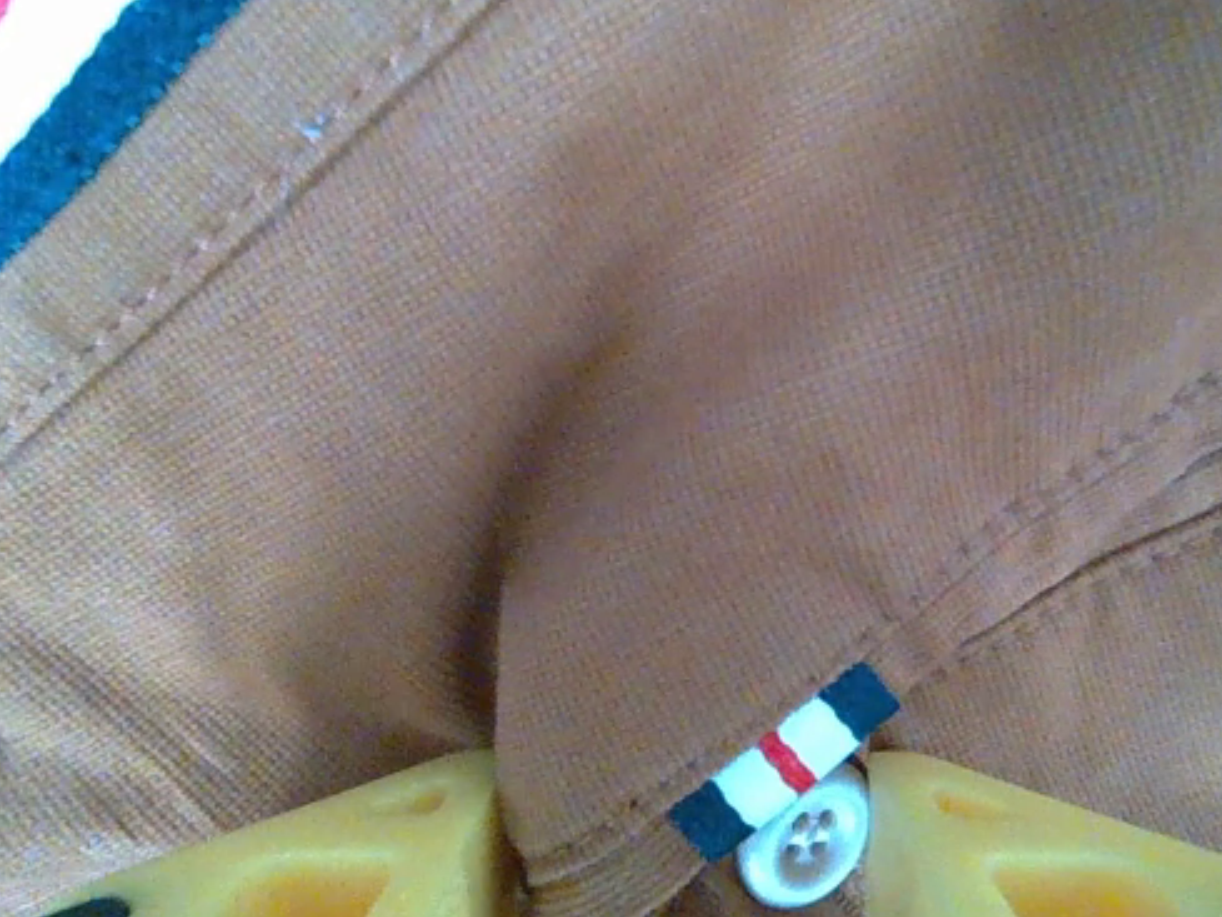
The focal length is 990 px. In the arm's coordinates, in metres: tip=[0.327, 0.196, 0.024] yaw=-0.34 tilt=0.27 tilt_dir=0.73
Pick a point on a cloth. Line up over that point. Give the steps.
Cloth: pixel (690, 276)
Spot straight below the gripper: (691, 799)
Error right in the picture ≈ -0.001 m
Error up in the picture ≈ 0.050 m
Picture right, in the arm's axes = (cos(yaw), sin(yaw)) = (cos(-0.34), sin(-0.34)) = (0.943, -0.333)
Picture up, in the arm's axes = (-sin(yaw), cos(yaw)) = (0.333, 0.943)
Move = error right * picture right + error up * picture up = -0.001 * (0.943, -0.333) + 0.050 * (0.333, 0.943) = (0.016, 0.047) m
Target = tip + move = (0.327, 0.196) + (0.016, 0.047) = (0.343, 0.243) m
Distance to move = sqrt(0.016^2 + 0.047^2) = 0.050 m
Already lined up (within 0.02 m)? 0.050 >= 0.02, so no
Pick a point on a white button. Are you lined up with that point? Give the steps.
White button: pixel (795, 858)
Spot straight below the gripper: (691, 799)
Error right in the picture ≈ 0.010 m
Error up in the picture ≈ -0.004 m
Picture right, in the arm's axes = (cos(yaw), sin(yaw)) = (cos(-0.34), sin(-0.34)) = (0.943, -0.333)
Picture up, in the arm's axes = (-sin(yaw), cos(yaw)) = (0.333, 0.943)
Move = error right * picture right + error up * picture up = 0.010 * (0.943, -0.333) + (-0.004) * (0.333, 0.943) = (0.008, -0.007) m
Target = tip + move = (0.327, 0.196) + (0.008, -0.007) = (0.335, 0.189) m
Distance to move = sqrt(0.008^2 + (-0.007)^2) = 0.011 m
Lined up (within 0.02 m)? 0.011 < 0.02, so yes
